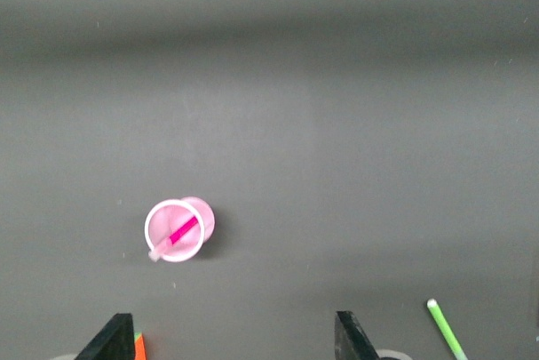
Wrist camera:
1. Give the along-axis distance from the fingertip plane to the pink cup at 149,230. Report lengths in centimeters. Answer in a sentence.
In the gripper's forward direction, the gap from the tips to the pink cup at 149,230 measures 34.6 cm.
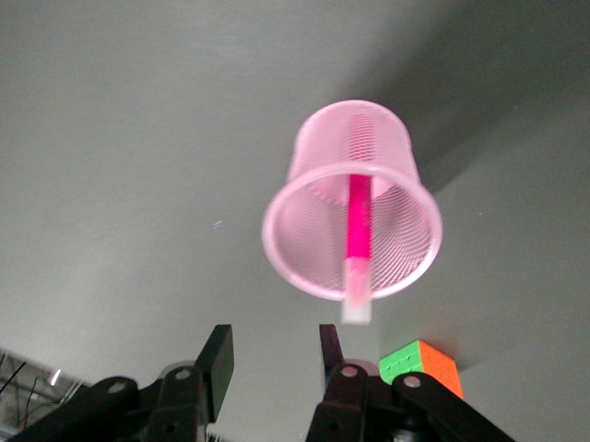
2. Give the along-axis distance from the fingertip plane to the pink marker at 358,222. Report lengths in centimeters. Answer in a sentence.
In the gripper's forward direction, the gap from the tips to the pink marker at 358,222 measures 5.4 cm.
